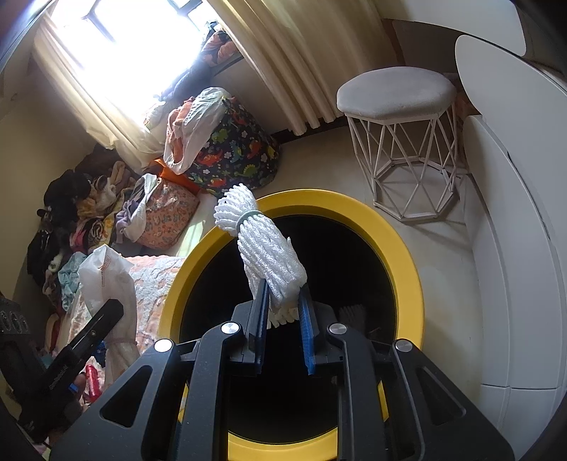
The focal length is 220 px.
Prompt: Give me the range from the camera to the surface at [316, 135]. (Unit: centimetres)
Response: about 123.3 centimetres

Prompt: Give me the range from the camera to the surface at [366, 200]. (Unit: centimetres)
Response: about 83.4 centimetres

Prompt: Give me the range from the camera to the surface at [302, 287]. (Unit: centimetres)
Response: about 10.3 centimetres

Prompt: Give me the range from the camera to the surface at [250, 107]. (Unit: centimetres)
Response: about 114.8 centimetres

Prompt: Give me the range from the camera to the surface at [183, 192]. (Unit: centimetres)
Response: about 147.3 centimetres

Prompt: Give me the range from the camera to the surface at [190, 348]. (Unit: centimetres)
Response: about 6.9 centimetres

